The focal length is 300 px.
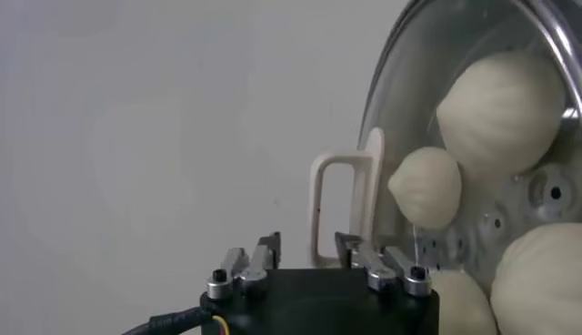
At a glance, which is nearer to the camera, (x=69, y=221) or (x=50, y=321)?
(x=69, y=221)

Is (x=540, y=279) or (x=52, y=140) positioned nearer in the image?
(x=540, y=279)

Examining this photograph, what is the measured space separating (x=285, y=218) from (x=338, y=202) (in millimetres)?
99

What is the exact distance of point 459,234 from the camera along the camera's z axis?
0.254m

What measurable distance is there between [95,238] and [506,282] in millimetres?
623

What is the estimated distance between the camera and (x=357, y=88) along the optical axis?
0.489 m

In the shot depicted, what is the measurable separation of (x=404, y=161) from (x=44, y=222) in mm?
623

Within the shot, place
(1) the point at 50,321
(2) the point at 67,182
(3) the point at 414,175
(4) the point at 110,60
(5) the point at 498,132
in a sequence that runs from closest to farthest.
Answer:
(5) the point at 498,132 → (3) the point at 414,175 → (4) the point at 110,60 → (2) the point at 67,182 → (1) the point at 50,321

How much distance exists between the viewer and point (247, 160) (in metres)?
0.516

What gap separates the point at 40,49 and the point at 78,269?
1.279 feet

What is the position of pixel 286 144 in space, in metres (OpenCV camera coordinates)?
(-0.012, -0.044, 0.509)

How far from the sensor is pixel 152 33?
47.7 cm

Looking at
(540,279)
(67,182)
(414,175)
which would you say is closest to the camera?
(540,279)

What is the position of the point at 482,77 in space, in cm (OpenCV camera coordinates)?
(11.2, -5.5, 17.6)

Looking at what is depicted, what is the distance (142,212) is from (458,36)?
53.5 centimetres

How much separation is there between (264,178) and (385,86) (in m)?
0.288

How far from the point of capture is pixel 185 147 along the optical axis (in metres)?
0.512

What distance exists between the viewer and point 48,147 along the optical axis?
0.512m

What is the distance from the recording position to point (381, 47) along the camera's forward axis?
476 mm

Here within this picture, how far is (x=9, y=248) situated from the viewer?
54.6 cm

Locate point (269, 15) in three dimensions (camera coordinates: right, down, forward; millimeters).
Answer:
(-38, -245, 470)

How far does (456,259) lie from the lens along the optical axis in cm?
25.6

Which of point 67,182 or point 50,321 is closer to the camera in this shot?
point 67,182
